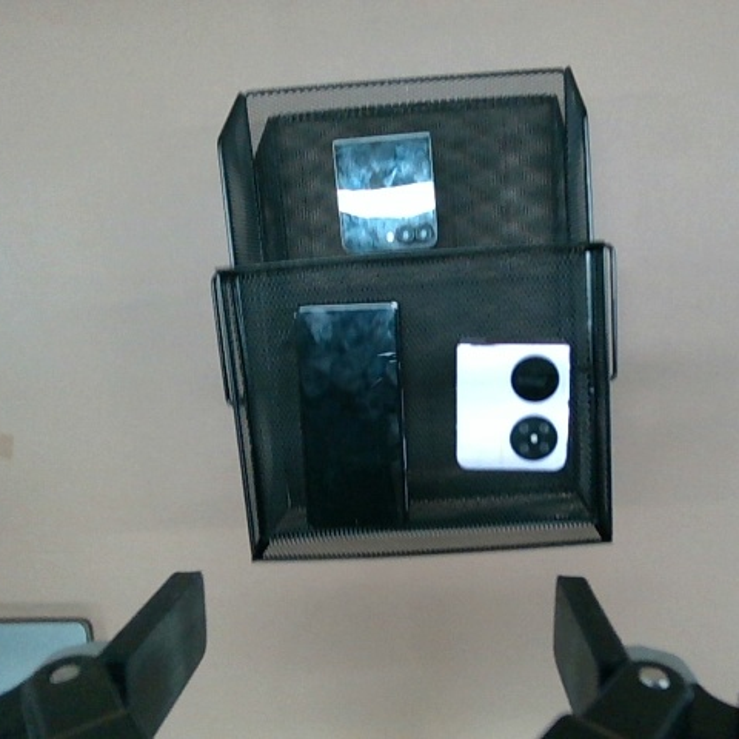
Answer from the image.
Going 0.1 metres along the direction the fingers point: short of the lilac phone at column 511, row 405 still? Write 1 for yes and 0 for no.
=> 1
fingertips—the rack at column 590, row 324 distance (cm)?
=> Approx. 28.8 centimetres
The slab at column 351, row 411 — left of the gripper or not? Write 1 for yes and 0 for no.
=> 1
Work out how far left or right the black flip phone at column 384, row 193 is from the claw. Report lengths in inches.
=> 0.7 inches to the left
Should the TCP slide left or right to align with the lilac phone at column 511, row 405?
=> Right
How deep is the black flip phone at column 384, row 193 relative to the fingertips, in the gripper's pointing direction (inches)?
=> Approx. 12.1 inches
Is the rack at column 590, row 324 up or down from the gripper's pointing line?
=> Up
